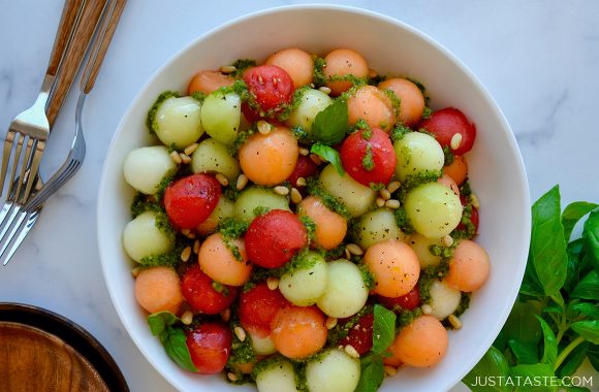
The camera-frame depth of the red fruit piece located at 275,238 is 0.468 m.
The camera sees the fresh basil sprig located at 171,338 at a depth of 0.503 m.
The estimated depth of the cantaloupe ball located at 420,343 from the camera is 0.498 m.
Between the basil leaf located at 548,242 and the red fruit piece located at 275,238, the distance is 0.146 m.
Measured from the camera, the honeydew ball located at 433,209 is 0.485 m away.
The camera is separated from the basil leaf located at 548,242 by 0.516 m.
